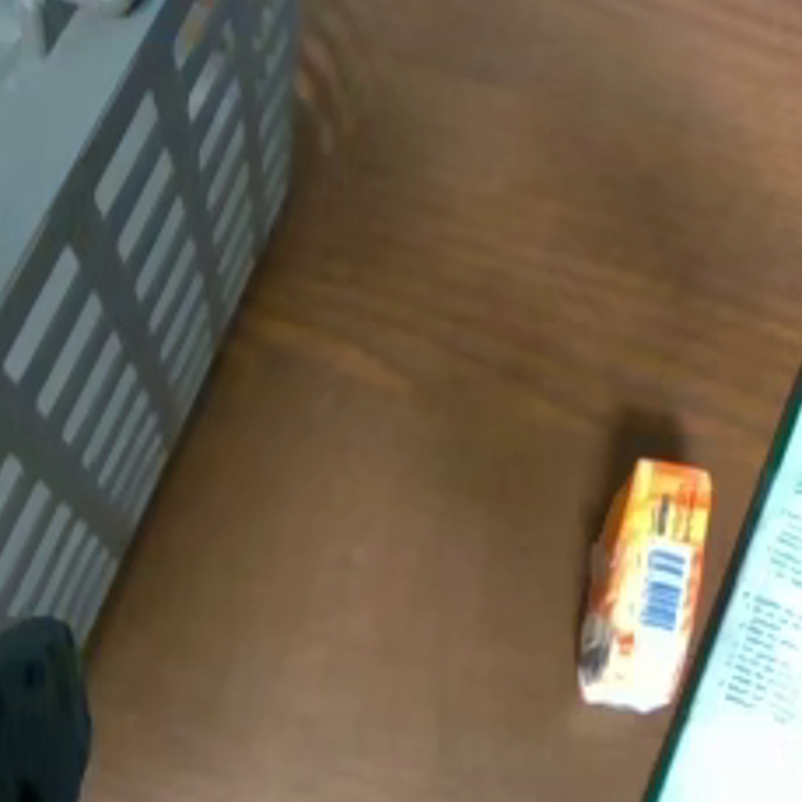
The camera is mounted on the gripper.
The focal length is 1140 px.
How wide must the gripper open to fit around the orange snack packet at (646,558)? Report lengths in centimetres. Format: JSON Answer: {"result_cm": 3.5}
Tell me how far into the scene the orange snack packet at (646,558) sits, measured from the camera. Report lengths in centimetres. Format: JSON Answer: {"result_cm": 36.3}
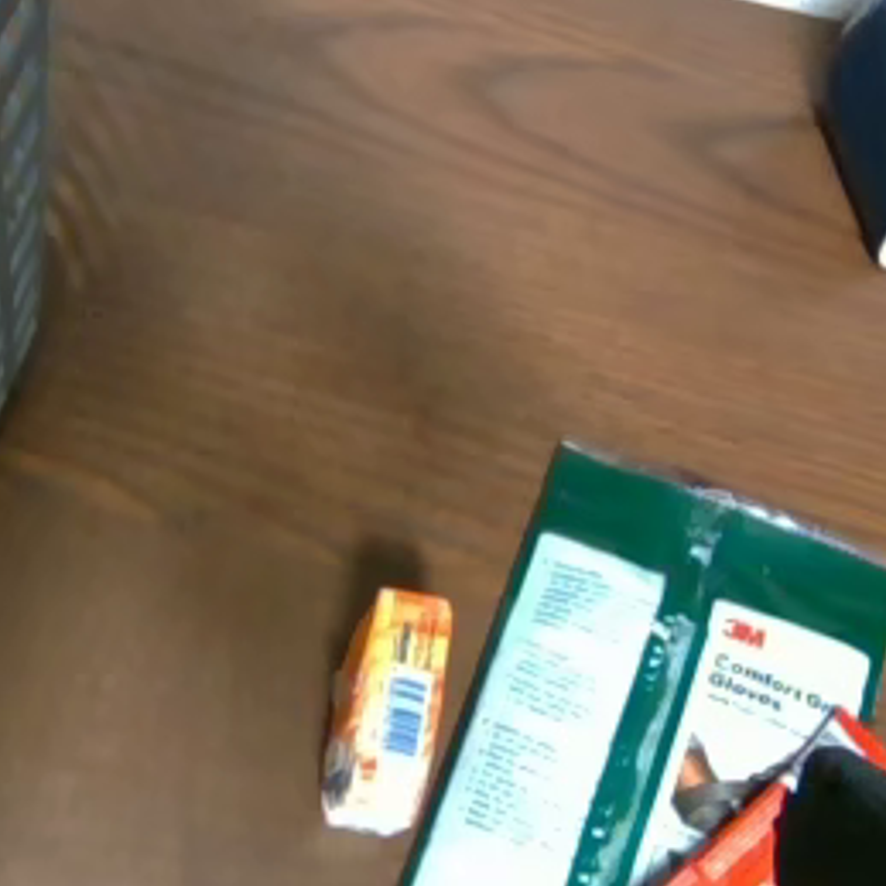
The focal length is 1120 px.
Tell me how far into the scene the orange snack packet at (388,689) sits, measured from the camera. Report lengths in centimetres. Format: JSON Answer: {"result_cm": 36.3}
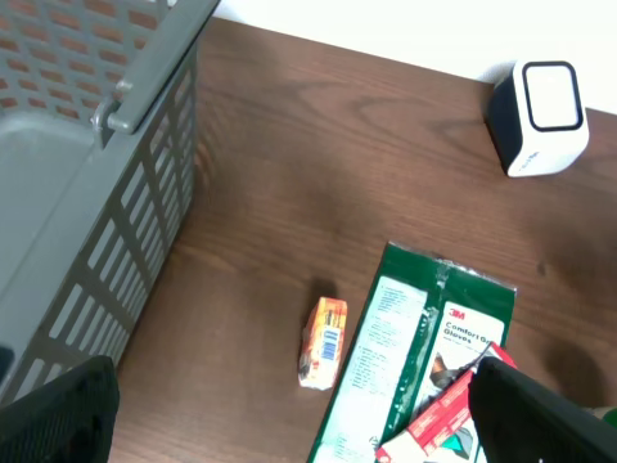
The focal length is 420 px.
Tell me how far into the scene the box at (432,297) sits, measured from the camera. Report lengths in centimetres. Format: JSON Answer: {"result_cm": 42.4}
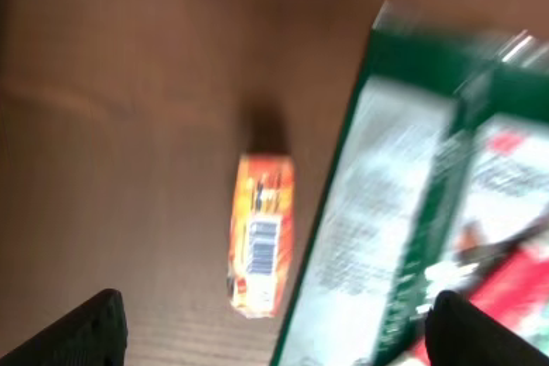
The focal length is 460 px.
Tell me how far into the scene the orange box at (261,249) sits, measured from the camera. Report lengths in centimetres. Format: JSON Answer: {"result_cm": 21.1}
